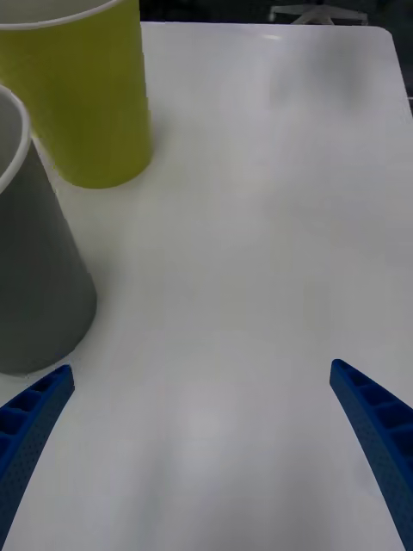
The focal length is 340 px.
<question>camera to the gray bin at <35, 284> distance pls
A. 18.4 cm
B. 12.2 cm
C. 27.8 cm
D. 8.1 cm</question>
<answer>C</answer>
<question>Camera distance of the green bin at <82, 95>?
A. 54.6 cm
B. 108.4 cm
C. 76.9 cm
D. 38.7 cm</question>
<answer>D</answer>
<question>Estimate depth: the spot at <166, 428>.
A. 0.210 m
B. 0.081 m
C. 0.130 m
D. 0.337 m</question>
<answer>D</answer>
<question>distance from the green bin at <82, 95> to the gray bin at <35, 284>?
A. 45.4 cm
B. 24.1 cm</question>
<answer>B</answer>
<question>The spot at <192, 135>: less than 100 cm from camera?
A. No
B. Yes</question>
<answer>B</answer>
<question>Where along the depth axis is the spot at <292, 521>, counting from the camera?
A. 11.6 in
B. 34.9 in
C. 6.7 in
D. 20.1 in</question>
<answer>A</answer>
